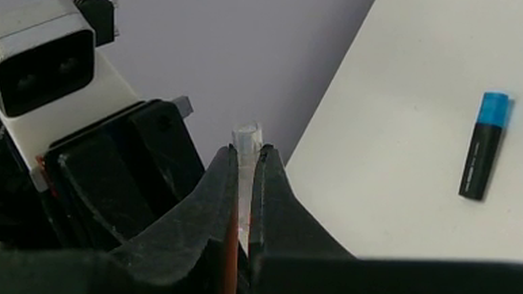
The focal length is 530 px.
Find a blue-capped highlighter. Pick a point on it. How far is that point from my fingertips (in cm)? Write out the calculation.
Where the fingertips would meet: pixel (249, 160), depth ≈ 14.9 cm
Blue-capped highlighter: pixel (489, 129), depth ≈ 50.4 cm
Forward = object depth - fingertip depth = 50.4 - 14.9 = 35.5 cm
Right of the fingertips ≈ 21.4 cm
Down from the fingertips ≈ 1.6 cm
Distance = √(forward² + right² + down²) = √(35.5² + 21.4² + 1.6²) = 41.5 cm
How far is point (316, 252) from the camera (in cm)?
7.7
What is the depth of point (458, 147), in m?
0.542
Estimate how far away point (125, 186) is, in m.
0.223
